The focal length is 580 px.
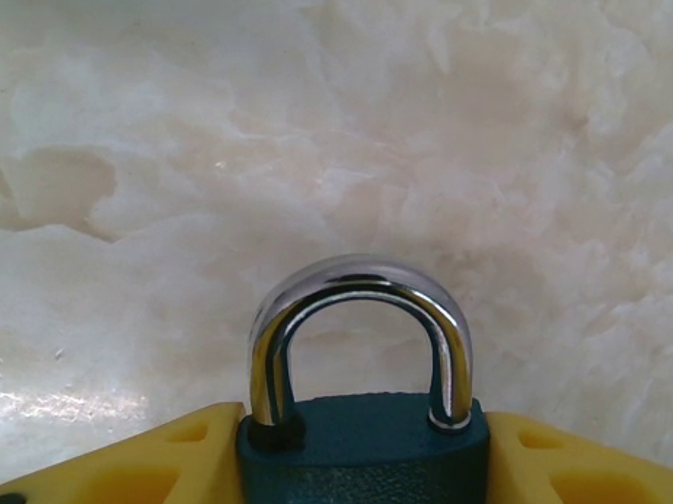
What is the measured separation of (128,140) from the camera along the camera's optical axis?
176 millimetres

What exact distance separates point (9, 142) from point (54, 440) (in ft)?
0.321

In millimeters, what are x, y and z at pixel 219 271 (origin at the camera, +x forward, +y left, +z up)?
(201, 40, -7)

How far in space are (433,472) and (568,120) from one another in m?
0.215

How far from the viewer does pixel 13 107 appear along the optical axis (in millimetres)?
160

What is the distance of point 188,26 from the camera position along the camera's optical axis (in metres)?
0.174

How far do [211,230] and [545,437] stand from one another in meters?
0.140

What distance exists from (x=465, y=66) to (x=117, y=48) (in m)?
0.128

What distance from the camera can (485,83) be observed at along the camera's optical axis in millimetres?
229

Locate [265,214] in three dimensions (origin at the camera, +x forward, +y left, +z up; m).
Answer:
(0.203, 0.025, 0.013)

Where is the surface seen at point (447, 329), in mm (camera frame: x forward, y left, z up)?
(81, -16, -11)

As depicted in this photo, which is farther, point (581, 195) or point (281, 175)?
point (581, 195)

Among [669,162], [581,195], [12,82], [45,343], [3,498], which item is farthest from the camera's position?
[669,162]

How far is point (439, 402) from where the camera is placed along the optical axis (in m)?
0.086

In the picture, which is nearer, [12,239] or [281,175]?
[12,239]

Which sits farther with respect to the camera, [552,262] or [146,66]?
[552,262]

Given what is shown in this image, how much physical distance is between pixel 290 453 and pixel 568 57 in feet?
0.738

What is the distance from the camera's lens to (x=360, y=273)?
80mm

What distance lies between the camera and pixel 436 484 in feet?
0.278

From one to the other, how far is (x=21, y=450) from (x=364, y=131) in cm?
15.7

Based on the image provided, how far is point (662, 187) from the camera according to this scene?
0.982ft

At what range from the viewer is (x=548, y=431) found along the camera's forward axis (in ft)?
0.270

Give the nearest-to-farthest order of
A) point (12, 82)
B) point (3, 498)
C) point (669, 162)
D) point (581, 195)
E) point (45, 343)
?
point (3, 498) < point (12, 82) < point (45, 343) < point (581, 195) < point (669, 162)
